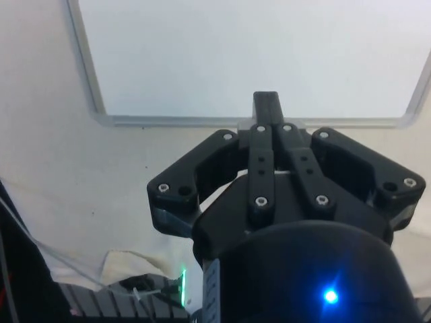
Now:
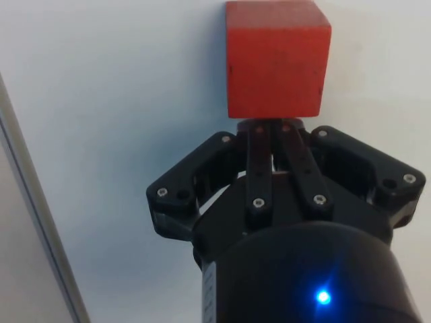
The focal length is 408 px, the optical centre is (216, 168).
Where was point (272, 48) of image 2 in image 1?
out of view
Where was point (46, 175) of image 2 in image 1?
out of view
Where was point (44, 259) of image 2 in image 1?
[57, 22]
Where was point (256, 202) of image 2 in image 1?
moved
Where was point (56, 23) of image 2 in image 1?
out of view
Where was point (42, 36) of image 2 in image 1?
out of view
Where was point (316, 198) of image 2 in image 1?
moved
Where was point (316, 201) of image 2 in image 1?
moved
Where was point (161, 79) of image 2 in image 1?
out of view
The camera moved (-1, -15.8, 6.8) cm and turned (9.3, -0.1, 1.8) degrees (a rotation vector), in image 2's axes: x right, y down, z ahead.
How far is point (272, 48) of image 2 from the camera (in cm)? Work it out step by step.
Match in image 1: out of view, so can't triangulate
Estimated depth ≈ 17.3 cm
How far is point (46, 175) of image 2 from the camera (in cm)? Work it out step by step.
Match in image 1: out of view, so can't triangulate
Estimated depth ≈ 30.9 cm
